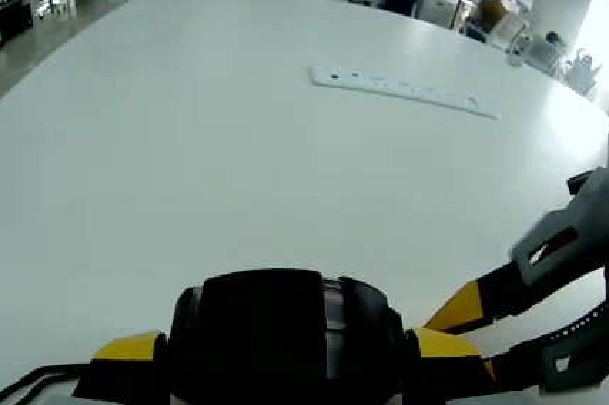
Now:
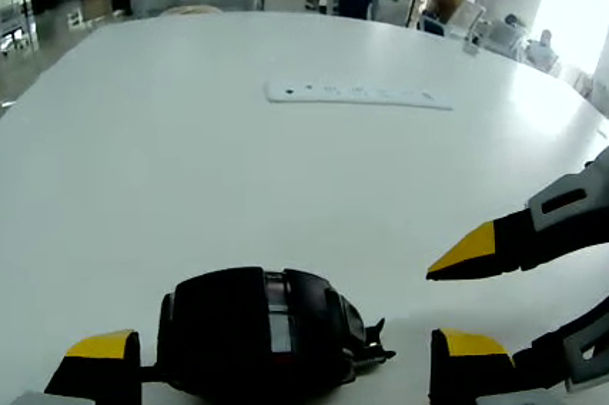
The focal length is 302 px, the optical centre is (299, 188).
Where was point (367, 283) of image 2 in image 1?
[396, 287]
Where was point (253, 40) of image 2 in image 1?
[296, 23]
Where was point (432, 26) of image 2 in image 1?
[475, 33]
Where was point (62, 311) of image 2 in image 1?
[64, 278]
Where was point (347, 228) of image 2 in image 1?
[381, 226]
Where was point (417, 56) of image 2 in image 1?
[461, 60]
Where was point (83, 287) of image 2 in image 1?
[90, 255]
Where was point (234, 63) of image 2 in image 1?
[276, 43]
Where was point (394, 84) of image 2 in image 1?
[437, 85]
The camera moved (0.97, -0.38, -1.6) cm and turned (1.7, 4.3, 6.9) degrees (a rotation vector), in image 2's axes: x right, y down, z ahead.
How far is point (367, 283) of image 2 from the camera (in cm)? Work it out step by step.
Same point in image 1: (396, 287)
Lens distortion: too large to triangulate
Estimated depth ≈ 20.3 cm
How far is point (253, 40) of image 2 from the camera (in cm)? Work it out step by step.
Same point in image 1: (296, 23)
Lens distortion: too large to triangulate
Estimated depth ≈ 56.2 cm
